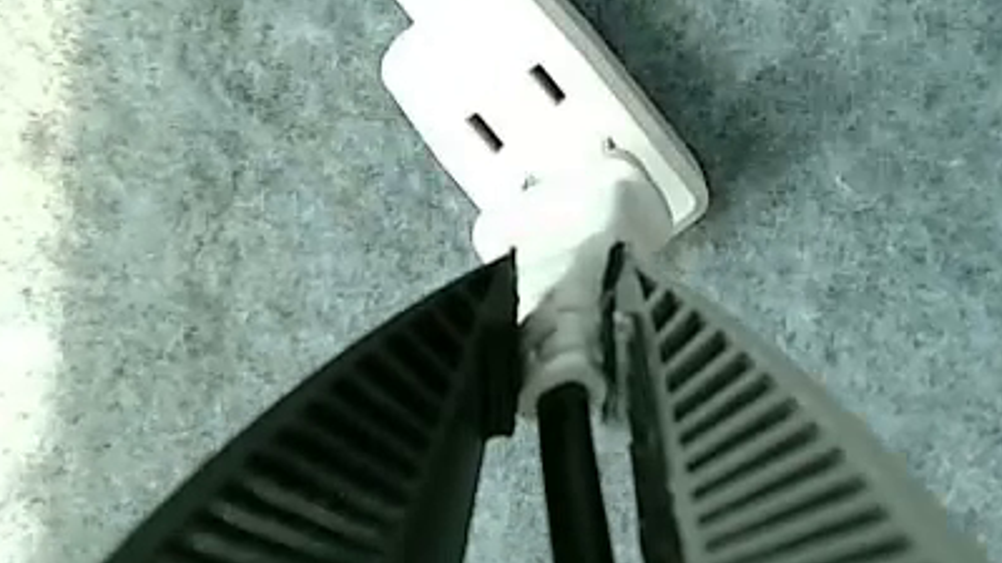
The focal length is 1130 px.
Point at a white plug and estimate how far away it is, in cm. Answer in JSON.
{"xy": [503, 79], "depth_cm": 16.5}
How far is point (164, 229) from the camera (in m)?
0.21
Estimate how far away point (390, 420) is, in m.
0.10
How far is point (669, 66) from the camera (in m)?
0.18
